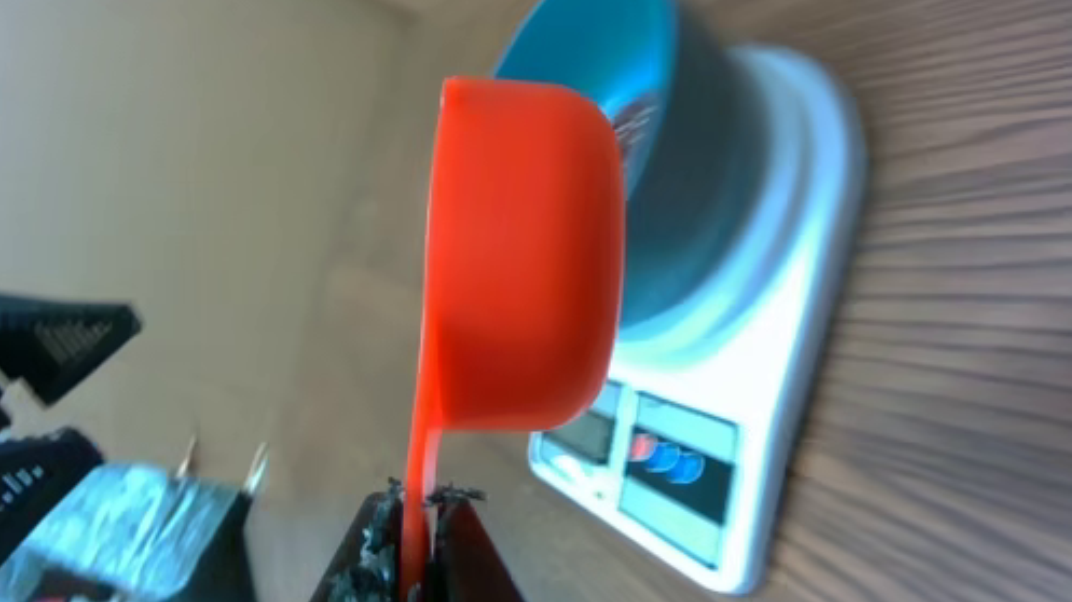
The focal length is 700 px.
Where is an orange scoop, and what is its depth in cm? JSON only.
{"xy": [525, 199], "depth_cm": 9.8}
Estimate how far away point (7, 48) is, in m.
0.90
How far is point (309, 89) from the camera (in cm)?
104.6
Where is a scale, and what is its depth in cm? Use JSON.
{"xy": [669, 458], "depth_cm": 28.8}
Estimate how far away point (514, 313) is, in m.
0.10
